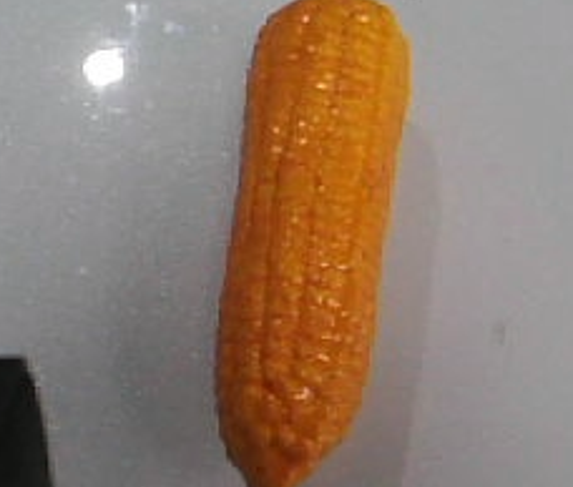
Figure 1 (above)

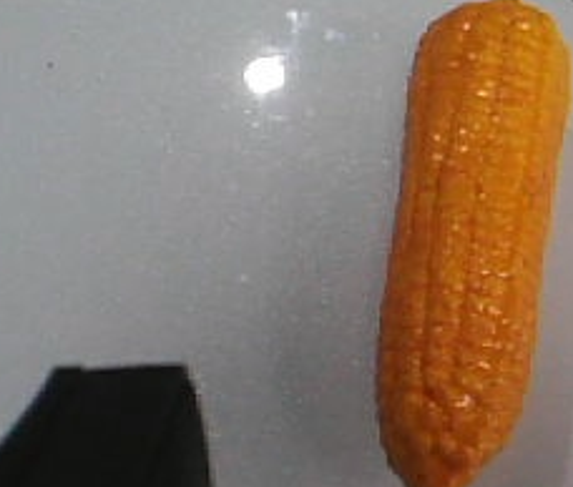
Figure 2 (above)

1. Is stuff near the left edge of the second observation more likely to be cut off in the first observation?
yes
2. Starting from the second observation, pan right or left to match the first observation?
right
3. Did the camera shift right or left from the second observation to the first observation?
right
